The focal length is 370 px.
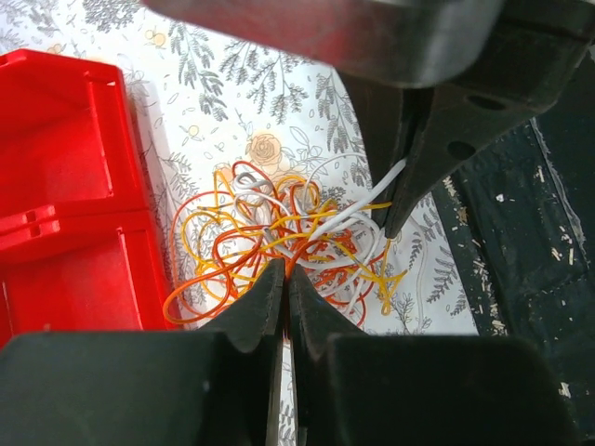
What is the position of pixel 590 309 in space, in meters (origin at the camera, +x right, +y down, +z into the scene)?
(0.221, 0.061, 0.265)

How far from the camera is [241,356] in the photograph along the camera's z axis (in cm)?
4.1

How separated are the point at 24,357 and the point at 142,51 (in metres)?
0.35

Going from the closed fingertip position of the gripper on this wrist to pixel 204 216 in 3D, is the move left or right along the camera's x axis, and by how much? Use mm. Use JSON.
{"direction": "left", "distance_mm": 70}

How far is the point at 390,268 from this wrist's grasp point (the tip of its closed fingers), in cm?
15.7

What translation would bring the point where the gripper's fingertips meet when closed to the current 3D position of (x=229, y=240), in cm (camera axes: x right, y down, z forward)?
(-4.9, -0.7, 15.3)

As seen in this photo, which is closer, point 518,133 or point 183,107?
point 518,133

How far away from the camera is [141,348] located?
3.3 cm

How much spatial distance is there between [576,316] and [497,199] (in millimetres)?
103

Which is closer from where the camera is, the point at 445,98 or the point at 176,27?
the point at 445,98

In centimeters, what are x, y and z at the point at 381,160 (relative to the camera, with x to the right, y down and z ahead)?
(3.2, -2.3, 12.8)

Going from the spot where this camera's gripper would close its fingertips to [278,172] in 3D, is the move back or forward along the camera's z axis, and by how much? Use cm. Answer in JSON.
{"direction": "forward", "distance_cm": 14.9}

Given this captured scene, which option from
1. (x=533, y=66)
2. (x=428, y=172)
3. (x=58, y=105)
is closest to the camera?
(x=533, y=66)

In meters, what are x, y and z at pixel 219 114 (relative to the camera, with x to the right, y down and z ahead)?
(-0.059, -0.094, 0.308)

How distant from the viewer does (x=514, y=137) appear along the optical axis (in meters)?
0.28

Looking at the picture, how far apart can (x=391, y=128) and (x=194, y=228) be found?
227 millimetres

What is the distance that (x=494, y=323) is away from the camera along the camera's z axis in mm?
283

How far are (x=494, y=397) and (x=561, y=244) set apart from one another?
30.2 centimetres

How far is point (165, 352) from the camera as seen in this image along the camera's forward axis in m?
0.03

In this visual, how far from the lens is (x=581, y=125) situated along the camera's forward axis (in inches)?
10.53

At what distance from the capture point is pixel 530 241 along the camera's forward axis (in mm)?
274

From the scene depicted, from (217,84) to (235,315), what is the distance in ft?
0.88

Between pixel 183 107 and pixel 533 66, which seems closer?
pixel 533 66

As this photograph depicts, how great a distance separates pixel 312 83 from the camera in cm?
29.7

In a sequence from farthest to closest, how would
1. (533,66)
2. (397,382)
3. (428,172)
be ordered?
1. (428,172)
2. (533,66)
3. (397,382)

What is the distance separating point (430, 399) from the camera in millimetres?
30

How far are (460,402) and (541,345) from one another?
0.31 meters
